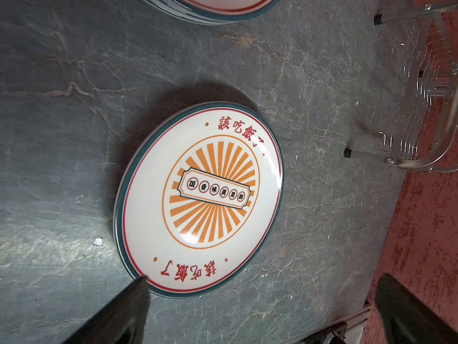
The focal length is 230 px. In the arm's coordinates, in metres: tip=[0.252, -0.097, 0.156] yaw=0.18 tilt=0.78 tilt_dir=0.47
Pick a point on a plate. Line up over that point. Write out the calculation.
Plate: pixel (198, 198)
Where the gripper would land: (151, 190)
Offset right in the image ≈ 0.043 m
Offset up in the image ≈ -0.022 m
Image right, in the arm's axes = (cos(yaw), sin(yaw)) = (cos(0.18), sin(0.18)) = (0.984, 0.179)
Image up, in the arm's axes = (-sin(yaw), cos(yaw)) = (-0.179, 0.984)
Move = offset right × image right + offset up × image up = 0.043 × (0.984, 0.179) + (-0.022) × (-0.179, 0.984) = (0.046, -0.014) m
New position = tip + move = (0.252, -0.097) + (0.046, -0.014) = (0.298, -0.111) m
Length of the move = √(0.046² + (-0.014)²) = 0.048 m
Already lined up (within 0.02 m)? 0.048 ≥ 0.02, so no
